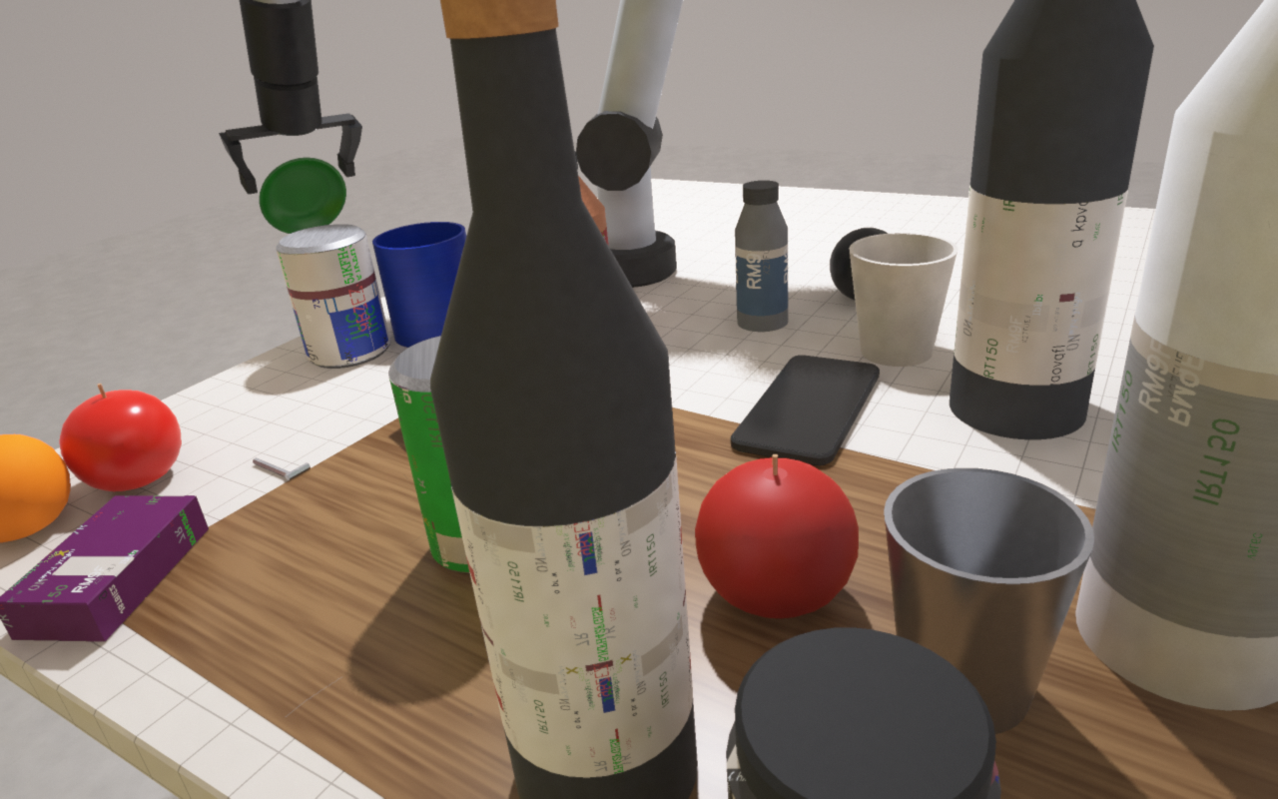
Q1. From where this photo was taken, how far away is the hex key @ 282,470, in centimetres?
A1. 59.0cm.

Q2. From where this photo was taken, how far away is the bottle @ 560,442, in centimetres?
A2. 24.4cm.

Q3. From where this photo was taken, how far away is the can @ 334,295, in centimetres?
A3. 71.8cm.

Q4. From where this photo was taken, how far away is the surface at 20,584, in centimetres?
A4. 46.1cm.

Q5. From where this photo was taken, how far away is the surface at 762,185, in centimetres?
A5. 70.8cm.

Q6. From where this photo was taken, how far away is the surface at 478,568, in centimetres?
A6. 28.1cm.

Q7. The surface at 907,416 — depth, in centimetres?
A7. 59.6cm.

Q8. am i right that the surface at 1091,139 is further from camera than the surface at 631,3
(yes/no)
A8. No.

